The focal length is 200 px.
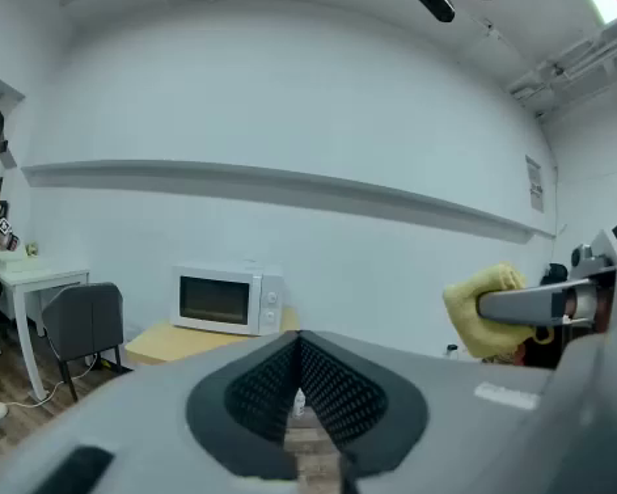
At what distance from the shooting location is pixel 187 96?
0.88m

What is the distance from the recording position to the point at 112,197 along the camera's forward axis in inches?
38.00

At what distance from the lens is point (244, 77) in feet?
3.06

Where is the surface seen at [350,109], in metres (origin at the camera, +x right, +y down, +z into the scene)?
(0.265, -0.826, 1.032)

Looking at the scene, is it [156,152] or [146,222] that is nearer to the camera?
[156,152]

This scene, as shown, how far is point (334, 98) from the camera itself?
1016 mm

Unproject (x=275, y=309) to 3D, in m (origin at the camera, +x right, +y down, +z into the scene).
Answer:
(-0.123, 0.242, 0.732)

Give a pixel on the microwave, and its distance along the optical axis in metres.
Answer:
[229, 299], 0.705 metres

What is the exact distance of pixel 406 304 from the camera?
1.29 meters

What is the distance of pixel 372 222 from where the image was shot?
1.25 meters

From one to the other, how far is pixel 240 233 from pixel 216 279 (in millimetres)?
471

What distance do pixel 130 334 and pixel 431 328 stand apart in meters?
2.16

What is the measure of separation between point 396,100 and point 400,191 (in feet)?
2.10

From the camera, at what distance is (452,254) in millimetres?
1363

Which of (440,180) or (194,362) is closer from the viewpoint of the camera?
(194,362)

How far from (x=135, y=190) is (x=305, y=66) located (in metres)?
1.39

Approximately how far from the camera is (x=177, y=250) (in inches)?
41.41

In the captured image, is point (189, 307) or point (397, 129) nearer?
point (189, 307)
